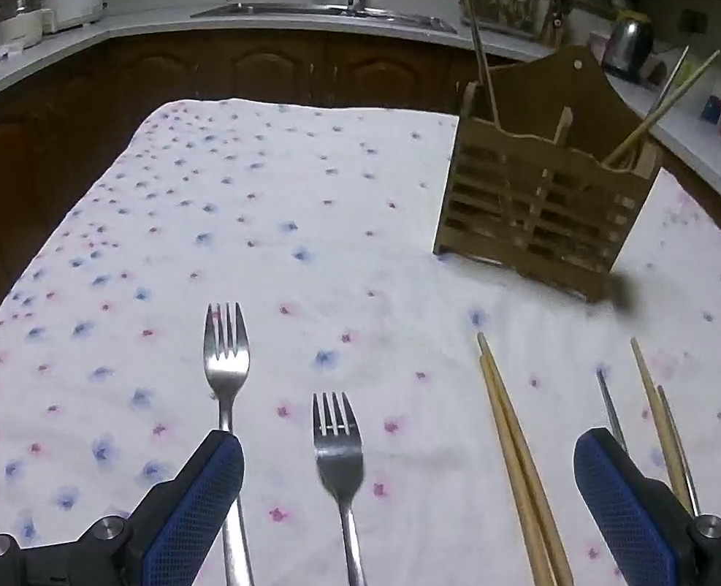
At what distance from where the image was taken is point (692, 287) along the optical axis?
40.0 centimetres

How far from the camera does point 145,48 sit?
1.099m

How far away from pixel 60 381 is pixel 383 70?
3.689 feet

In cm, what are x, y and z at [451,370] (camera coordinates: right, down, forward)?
(6.4, 5.5, 30.9)

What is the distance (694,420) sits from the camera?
0.266 metres

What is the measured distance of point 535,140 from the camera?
306mm

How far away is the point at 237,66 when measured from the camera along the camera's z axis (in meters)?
1.139

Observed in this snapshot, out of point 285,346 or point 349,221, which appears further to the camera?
point 349,221

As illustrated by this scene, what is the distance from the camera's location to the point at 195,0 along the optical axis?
1.458 metres

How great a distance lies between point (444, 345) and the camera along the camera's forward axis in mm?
329

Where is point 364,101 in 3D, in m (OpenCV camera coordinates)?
(0.003, -0.539, 1.192)

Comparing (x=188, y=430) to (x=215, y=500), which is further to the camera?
(x=188, y=430)

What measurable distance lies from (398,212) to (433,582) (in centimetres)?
35.5

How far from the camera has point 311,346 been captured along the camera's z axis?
32.5 cm

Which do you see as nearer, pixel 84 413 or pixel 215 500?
pixel 215 500

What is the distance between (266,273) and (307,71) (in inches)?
38.24

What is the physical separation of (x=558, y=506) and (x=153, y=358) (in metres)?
0.293

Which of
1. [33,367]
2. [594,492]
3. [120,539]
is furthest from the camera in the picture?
[33,367]

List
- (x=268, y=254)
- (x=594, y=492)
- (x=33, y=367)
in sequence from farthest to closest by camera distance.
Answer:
(x=268, y=254)
(x=33, y=367)
(x=594, y=492)

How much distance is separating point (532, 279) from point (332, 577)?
302mm

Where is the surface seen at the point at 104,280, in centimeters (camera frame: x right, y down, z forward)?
(-24.3, -1.4, 37.7)

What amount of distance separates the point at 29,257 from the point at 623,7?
89.09 inches

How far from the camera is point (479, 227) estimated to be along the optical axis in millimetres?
379
